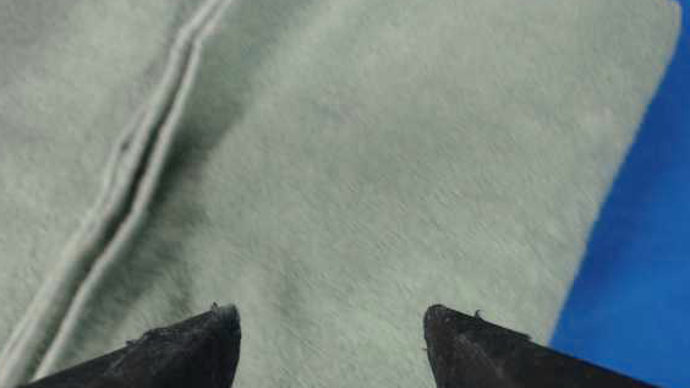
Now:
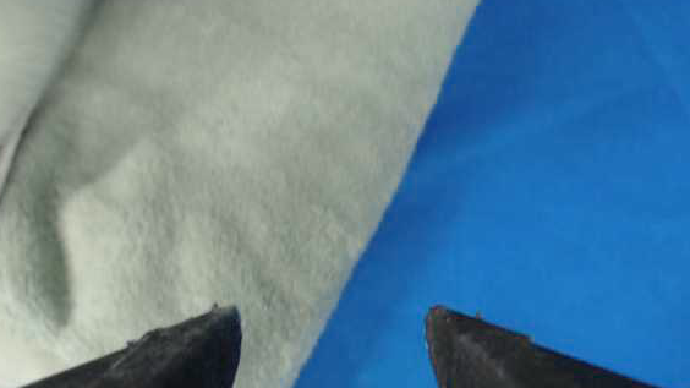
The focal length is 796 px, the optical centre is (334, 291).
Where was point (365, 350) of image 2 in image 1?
out of view
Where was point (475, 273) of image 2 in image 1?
out of view
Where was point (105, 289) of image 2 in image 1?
out of view
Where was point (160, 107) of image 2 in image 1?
[286, 275]
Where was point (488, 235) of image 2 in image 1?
out of view
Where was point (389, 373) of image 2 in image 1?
out of view
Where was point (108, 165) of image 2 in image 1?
hidden
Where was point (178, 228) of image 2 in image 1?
out of view
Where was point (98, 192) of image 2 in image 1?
hidden
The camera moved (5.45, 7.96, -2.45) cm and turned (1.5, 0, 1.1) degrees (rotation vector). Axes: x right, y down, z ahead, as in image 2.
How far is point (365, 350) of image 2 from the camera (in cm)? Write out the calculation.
Match in image 1: out of view, so can't triangulate
Estimated depth ≈ 34.9 cm
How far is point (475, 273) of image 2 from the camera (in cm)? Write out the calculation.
Match in image 1: out of view, so can't triangulate
Estimated depth ≈ 35.8 cm
